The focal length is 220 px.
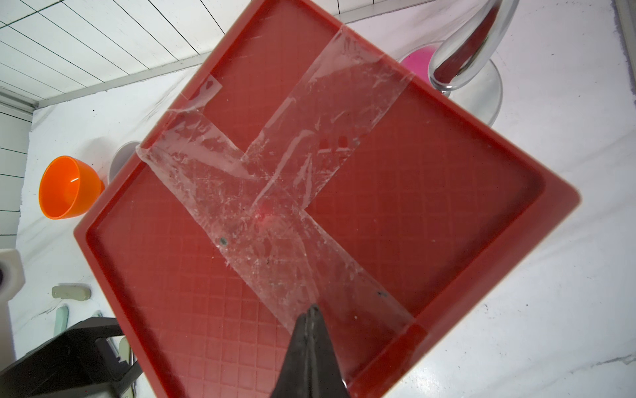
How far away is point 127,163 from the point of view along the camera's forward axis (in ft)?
0.47

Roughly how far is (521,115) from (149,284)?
42.5 centimetres

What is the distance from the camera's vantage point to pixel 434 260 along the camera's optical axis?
0.09 meters

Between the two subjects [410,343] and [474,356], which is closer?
[410,343]

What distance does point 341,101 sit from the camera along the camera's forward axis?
0.367ft

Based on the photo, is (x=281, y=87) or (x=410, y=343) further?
(x=281, y=87)

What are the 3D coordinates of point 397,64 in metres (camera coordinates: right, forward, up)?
(0.037, 0.104, 0.060)

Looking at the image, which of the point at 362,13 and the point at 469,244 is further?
the point at 362,13

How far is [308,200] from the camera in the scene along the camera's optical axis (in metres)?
0.11

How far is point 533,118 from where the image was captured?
286 mm

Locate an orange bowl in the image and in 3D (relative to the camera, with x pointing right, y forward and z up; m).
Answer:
[68,188], at (-0.496, 0.445, 0.025)

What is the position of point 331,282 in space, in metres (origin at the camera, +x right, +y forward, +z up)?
(0.006, 0.101, -0.034)

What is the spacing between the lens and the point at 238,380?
0.11 m

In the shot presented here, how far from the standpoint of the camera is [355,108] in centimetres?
10.9

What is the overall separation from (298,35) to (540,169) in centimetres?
12.7

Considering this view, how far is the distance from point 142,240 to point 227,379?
0.302 feet

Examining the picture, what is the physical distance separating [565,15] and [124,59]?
73.8cm

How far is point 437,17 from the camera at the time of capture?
34.1 centimetres
